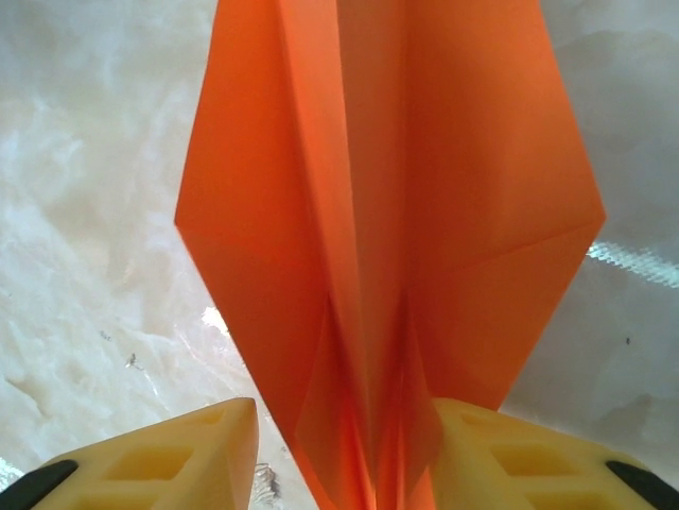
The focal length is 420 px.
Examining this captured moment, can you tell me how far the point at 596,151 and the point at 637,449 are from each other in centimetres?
7.5

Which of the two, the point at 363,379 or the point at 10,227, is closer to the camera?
the point at 363,379

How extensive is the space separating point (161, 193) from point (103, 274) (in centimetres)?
4.0

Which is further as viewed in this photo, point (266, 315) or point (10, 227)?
point (10, 227)

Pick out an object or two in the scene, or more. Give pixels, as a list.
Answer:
- plane [393,191]

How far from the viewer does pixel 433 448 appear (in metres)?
0.080

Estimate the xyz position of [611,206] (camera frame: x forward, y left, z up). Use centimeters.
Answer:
(9.8, -6.5, 1.3)

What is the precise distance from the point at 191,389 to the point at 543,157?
0.128 metres

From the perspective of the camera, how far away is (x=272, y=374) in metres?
0.088

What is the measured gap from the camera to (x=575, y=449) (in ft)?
0.217

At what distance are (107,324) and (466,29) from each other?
14.8 cm

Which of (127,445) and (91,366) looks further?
(91,366)

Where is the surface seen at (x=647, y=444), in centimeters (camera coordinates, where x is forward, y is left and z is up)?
(10.3, -7.7, -4.6)

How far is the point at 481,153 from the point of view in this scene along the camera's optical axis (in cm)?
8.8

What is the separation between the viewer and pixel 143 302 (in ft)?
0.476

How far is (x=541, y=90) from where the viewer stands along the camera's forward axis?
85 millimetres

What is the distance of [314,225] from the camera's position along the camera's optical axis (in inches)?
3.52

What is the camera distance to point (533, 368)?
0.109m
